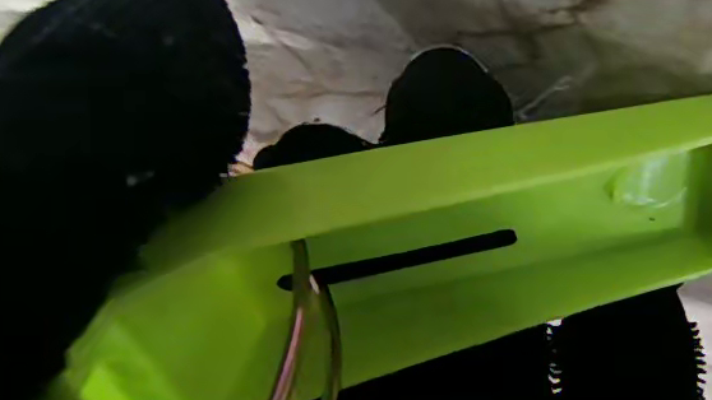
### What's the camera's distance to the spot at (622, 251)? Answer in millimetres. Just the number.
99

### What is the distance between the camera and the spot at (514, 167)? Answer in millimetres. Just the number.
75

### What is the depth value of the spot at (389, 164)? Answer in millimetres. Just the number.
78

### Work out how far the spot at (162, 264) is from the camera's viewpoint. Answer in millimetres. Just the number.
76

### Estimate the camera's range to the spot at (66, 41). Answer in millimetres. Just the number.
76

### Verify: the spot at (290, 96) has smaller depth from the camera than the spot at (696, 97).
No

